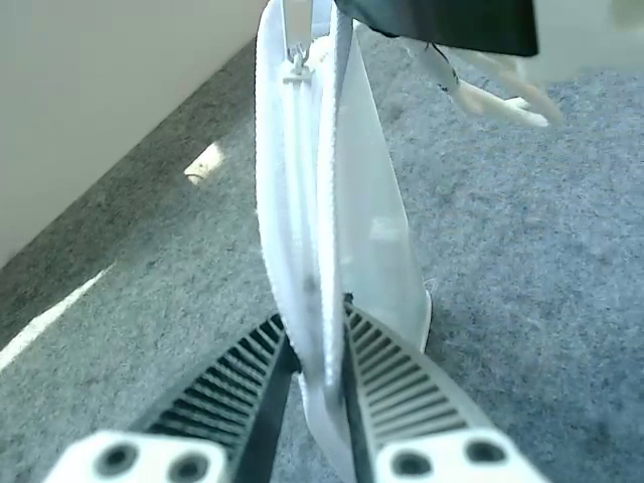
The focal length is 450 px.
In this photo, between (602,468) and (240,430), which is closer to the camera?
(240,430)

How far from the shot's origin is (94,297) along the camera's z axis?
360 millimetres

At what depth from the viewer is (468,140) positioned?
1.092ft

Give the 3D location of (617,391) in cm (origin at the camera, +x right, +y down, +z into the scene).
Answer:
(15.1, 7.7, 23.2)

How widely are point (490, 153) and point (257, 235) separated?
0.585 feet

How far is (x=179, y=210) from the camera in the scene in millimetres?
379

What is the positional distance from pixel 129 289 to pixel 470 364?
0.253 metres

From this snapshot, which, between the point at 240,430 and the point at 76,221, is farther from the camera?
the point at 76,221

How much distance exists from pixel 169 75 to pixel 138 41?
1.65 inches

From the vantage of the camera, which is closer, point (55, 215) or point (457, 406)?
point (457, 406)

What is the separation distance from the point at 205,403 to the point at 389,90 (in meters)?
0.341

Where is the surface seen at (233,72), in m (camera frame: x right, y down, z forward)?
(-0.085, -0.164, 0.451)

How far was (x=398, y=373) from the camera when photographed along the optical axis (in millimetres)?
93

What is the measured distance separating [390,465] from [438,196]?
26.2 cm

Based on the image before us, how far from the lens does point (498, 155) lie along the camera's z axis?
320 millimetres

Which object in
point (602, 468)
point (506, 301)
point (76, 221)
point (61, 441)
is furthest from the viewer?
point (76, 221)

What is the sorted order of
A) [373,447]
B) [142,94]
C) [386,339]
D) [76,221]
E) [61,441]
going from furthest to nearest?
[142,94], [76,221], [61,441], [386,339], [373,447]

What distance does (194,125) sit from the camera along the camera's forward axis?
1.406 feet

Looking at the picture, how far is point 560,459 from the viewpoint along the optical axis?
0.740 feet

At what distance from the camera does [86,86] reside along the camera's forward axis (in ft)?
1.452

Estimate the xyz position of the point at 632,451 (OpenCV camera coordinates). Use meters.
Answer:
(0.151, 0.102, 0.218)

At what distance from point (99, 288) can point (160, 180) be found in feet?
0.346

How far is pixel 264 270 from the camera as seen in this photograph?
326 mm
